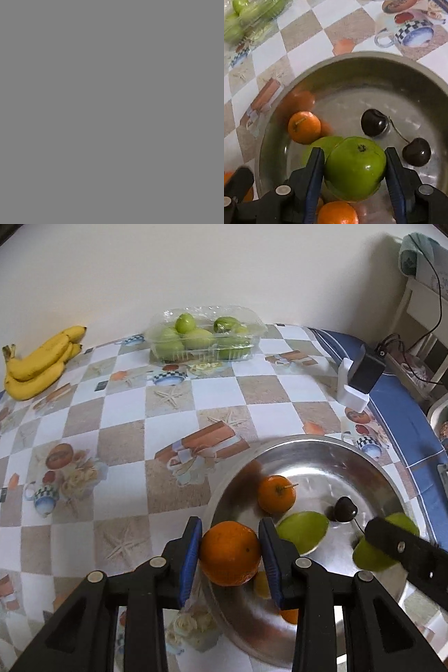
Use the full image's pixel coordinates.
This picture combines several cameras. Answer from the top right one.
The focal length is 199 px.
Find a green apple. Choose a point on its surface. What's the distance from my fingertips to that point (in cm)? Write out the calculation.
Where the fingertips would meet: at (353, 157), depth ≈ 12.9 cm
Green apple: at (355, 168), depth ≈ 9.6 cm
Forward = object depth − fingertip depth = 9.6 − 12.9 = -3.3 cm
Right of the fingertips ≈ 0.1 cm
Down from the fingertips ≈ -0.3 cm
Distance = √(forward² + right² + down²) = √((-3.3)² + 0.1² + (-0.3)²) = 3.3 cm
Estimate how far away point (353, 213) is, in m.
0.171
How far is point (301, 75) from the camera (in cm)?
22.3
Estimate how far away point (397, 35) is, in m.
0.234
